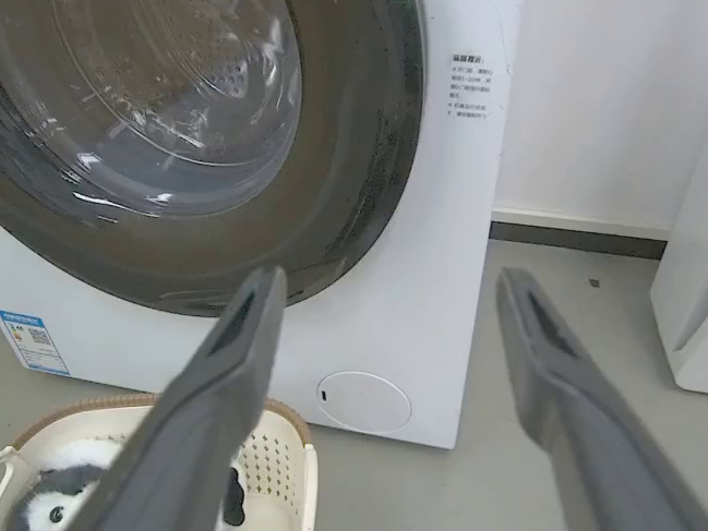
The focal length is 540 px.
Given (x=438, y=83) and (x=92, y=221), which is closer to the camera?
(x=438, y=83)

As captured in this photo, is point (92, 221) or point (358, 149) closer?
point (358, 149)

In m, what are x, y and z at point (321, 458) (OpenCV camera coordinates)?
(-0.039, 0.241, 0.679)

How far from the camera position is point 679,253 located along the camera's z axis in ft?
2.481

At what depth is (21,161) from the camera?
1.713ft

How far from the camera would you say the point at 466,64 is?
1.232ft

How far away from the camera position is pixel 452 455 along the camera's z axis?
2.223ft

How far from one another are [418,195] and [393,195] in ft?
0.171

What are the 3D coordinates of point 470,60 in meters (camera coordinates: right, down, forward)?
(0.083, -0.146, 0.373)

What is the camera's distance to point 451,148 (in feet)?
1.367

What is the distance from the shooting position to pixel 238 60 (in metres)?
0.466

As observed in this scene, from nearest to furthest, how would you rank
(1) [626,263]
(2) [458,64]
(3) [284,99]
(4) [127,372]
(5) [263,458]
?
1. (2) [458,64]
2. (3) [284,99]
3. (5) [263,458]
4. (4) [127,372]
5. (1) [626,263]

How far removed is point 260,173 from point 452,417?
34.5 centimetres

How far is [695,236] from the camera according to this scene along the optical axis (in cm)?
69.9

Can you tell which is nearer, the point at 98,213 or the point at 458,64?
the point at 458,64

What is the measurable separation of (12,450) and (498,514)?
510 millimetres

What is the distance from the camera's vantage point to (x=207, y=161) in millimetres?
530

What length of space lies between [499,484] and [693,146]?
2.047ft

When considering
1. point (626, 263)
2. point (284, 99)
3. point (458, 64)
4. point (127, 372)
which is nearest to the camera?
point (458, 64)

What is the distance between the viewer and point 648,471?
0.066 meters

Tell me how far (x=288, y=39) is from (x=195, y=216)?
185 millimetres

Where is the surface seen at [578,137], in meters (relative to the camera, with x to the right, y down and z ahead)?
(0.380, -0.216, 0.879)

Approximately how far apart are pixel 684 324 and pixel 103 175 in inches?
29.39
